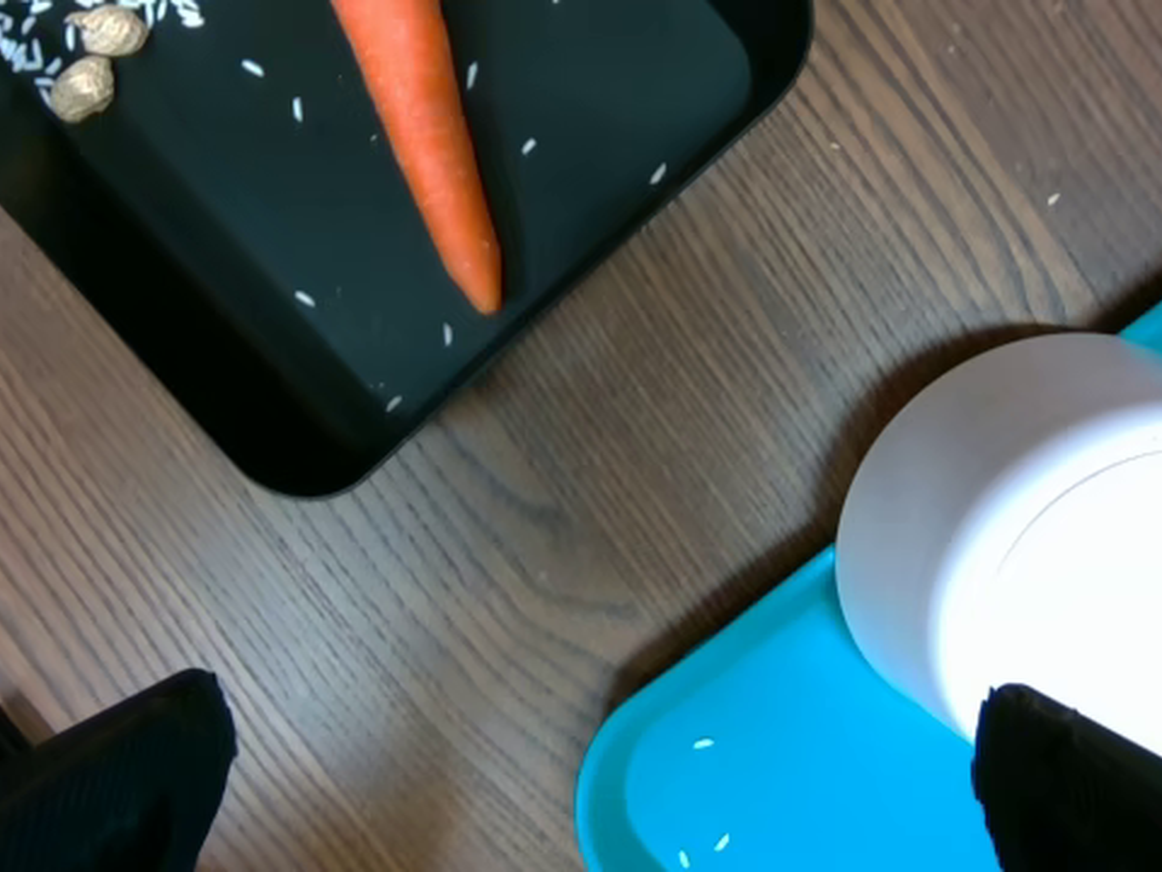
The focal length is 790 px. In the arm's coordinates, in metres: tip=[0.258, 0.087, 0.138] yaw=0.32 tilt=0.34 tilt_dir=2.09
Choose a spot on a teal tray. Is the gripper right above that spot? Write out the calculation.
Teal tray: at (766, 764)
Spot straight below the gripper: (636, 491)
Offset right in the picture ≈ 0.042 m
Offset up in the picture ≈ -0.086 m
Picture right, in the arm's axes = (cos(yaw), sin(yaw)) = (cos(0.32), sin(0.32)) = (0.949, 0.315)
Picture up, in the arm's axes = (-sin(yaw), cos(yaw)) = (-0.315, 0.949)
Move = offset right · picture right + offset up · picture up = 0.042 · (0.949, 0.315) + (-0.086) · (-0.315, 0.949) = (0.067, -0.068) m
Target = tip + move = (0.258, 0.087) + (0.067, -0.068) = (0.325, 0.019) m
Distance to move = √(0.067² + (-0.068)²) = 0.095 m
Lined up (within 0.02 m)? 0.095 ≥ 0.02, so no
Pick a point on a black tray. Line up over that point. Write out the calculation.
Black tray: at (206, 207)
Spot straight below the gripper: (636, 491)
Offset right in the picture ≈ -0.131 m
Offset up in the picture ≈ 0.085 m
Picture right, in the arm's axes = (cos(yaw), sin(yaw)) = (cos(0.32), sin(0.32)) = (0.949, 0.315)
Picture up, in the arm's axes = (-sin(yaw), cos(yaw)) = (-0.315, 0.949)
Move = offset right · picture right + offset up · picture up = -0.131 · (0.949, 0.315) + 0.085 · (-0.315, 0.949) = (-0.151, 0.039) m
Target = tip + move = (0.258, 0.087) + (-0.151, 0.039) = (0.107, 0.126) m
Distance to move = √((-0.151)² + 0.039²) = 0.156 m
Lined up to begin with (within 0.02 m)? 0.156 ≥ 0.02, so no
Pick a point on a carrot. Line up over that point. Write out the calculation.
Carrot: at (412, 73)
Spot straight below the gripper: (636, 491)
Offset right in the picture ≈ -0.059 m
Offset up in the picture ≈ 0.113 m
Picture right, in the arm's axes = (cos(yaw), sin(yaw)) = (cos(0.32), sin(0.32)) = (0.949, 0.315)
Picture up, in the arm's axes = (-sin(yaw), cos(yaw)) = (-0.315, 0.949)
Move = offset right · picture right + offset up · picture up = -0.059 · (0.949, 0.315) + 0.113 · (-0.315, 0.949) = (-0.092, 0.089) m
Target = tip + move = (0.258, 0.087) + (-0.092, 0.089) = (0.166, 0.176) m
Distance to move = √((-0.092)² + 0.089²) = 0.128 m
Lined up to begin with (within 0.02 m)? 0.128 ≥ 0.02, so no
